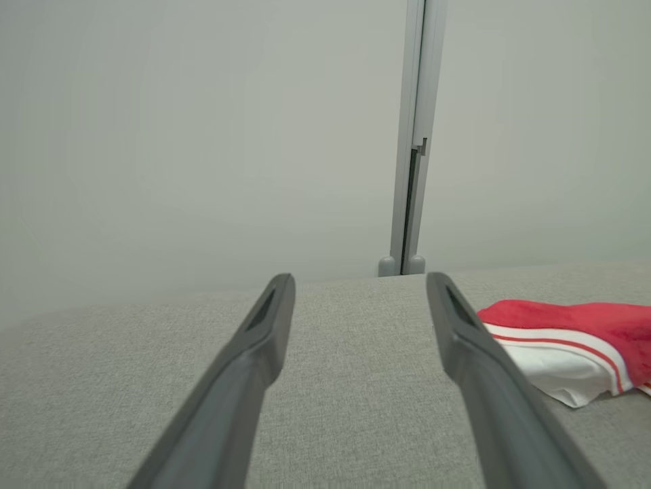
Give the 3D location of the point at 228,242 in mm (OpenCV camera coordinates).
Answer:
(-199, -2, 726)

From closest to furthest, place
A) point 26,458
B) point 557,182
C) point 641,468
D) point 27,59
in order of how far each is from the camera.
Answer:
point 641,468
point 26,458
point 27,59
point 557,182

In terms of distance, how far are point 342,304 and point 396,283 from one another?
87 millimetres

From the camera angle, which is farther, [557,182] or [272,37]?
[557,182]

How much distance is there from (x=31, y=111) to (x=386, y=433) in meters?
0.74

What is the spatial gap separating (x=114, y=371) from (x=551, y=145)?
0.84 m

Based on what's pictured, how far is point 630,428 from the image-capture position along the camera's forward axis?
19.9 centimetres

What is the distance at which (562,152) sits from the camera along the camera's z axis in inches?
27.05

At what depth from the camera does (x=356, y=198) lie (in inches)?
27.85

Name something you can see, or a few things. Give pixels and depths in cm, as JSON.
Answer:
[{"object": "garment", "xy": [646, 347], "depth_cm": 20.5}]

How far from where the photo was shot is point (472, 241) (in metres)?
0.77

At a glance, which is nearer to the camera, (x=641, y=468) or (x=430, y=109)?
(x=641, y=468)

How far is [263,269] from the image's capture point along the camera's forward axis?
2.484 feet

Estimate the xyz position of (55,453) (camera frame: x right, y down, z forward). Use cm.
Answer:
(-17.9, 13.8, 22.7)

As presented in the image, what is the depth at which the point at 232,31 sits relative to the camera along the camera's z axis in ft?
1.88

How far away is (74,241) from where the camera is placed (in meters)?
0.70

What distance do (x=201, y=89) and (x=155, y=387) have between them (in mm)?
510

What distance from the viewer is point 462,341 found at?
7.4 cm
